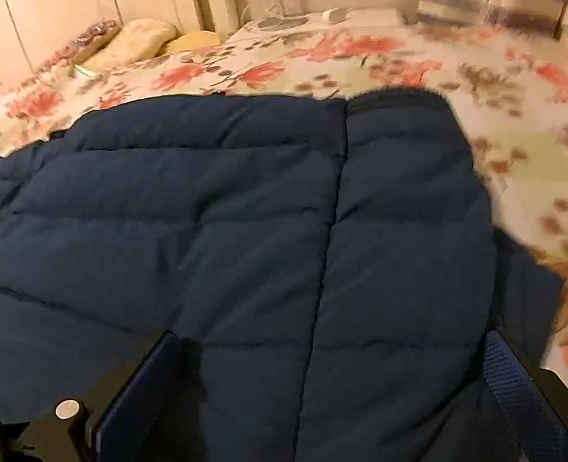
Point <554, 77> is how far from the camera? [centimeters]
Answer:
Roughly 27.9 cm
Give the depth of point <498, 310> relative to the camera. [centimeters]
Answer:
Roughly 11.3 cm
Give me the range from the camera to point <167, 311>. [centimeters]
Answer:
Roughly 12.6 cm
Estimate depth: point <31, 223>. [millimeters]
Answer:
Roughly 164 mm
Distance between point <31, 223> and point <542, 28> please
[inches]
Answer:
Roughly 23.7 in
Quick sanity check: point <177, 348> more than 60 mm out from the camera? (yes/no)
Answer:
Yes
